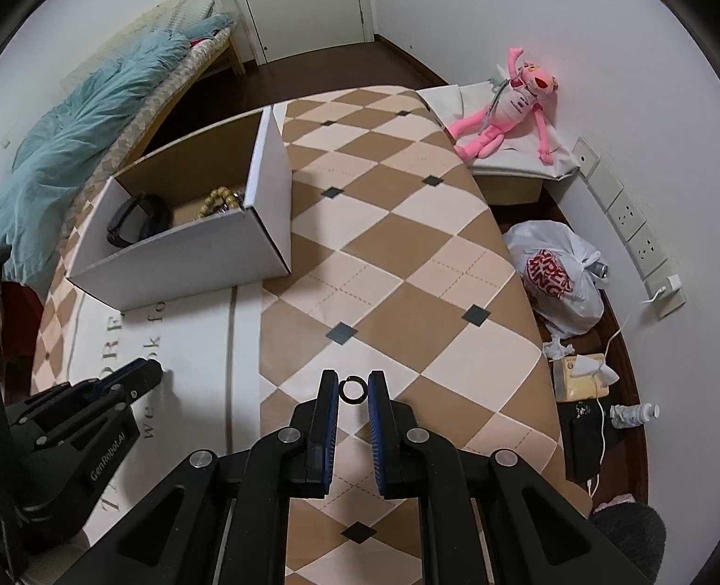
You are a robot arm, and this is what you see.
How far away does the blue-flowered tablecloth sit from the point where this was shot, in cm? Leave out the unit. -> Can't see any blue-flowered tablecloth.
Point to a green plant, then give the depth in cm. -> Can't see any green plant.
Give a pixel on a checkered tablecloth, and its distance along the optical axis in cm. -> 401,268, 18.7 centimetres
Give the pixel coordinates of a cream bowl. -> Not visible.
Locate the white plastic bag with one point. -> 561,278
